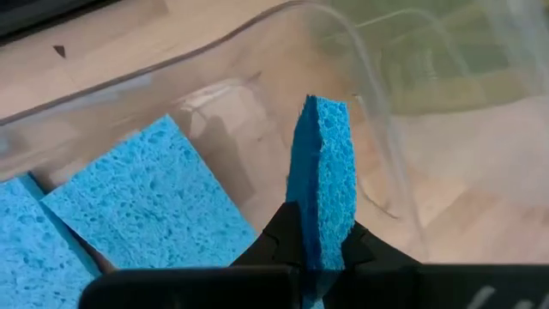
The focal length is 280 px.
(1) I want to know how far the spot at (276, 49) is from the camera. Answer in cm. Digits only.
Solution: 20.7
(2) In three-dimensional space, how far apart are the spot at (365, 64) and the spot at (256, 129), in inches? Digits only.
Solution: 4.4
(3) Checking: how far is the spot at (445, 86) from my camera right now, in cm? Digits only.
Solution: 27.8
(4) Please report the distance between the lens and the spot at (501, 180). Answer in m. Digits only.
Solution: 0.334
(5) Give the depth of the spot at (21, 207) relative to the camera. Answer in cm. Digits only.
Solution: 14.3
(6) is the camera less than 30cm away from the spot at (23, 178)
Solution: yes
